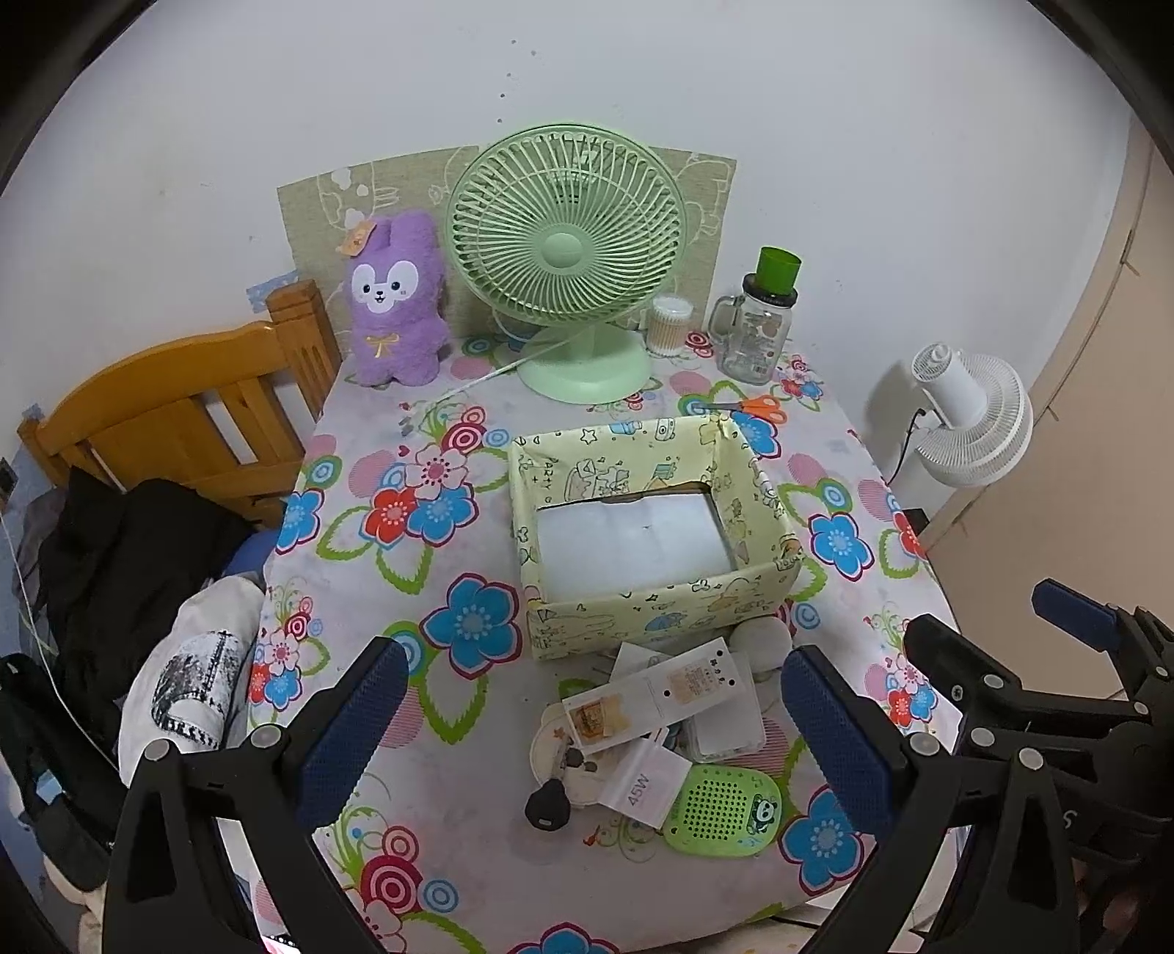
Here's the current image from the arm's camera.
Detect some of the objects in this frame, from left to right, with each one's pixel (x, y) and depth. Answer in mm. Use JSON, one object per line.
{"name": "purple plush toy", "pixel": [398, 332], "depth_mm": 479}
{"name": "black key fob", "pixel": [548, 808], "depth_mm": 262}
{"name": "green desk fan", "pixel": [565, 230], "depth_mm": 316}
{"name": "white charger box", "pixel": [646, 786], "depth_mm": 260}
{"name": "cotton swab container", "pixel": [668, 326], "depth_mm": 562}
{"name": "white charger box", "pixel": [678, 688], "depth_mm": 287}
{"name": "glass mug", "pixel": [749, 330], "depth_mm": 513}
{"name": "orange scissors", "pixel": [767, 407], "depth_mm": 549}

